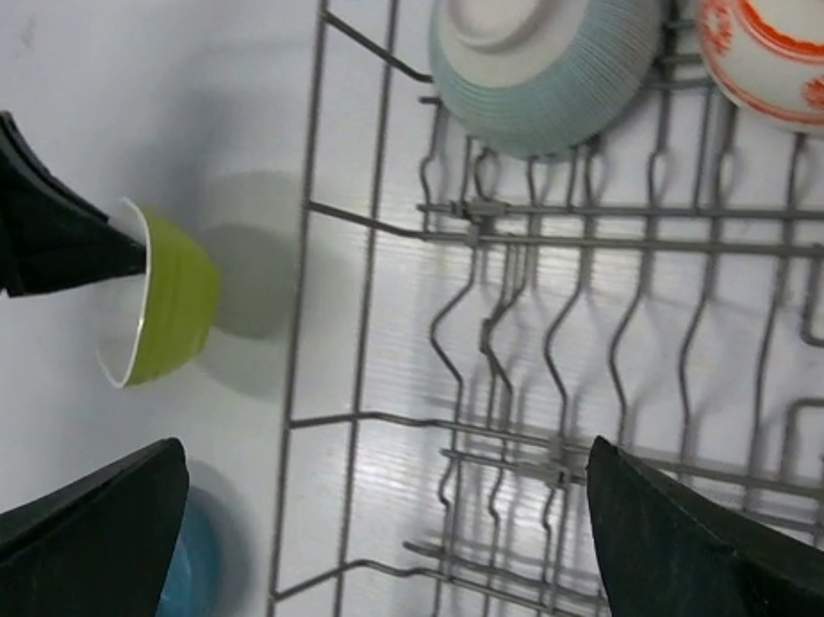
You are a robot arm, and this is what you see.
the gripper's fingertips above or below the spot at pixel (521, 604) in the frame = above
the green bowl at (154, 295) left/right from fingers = left: 13.1 centimeters
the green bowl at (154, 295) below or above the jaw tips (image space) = above
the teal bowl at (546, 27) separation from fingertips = 22.1 centimeters
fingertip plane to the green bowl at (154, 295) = 18.8 centimeters
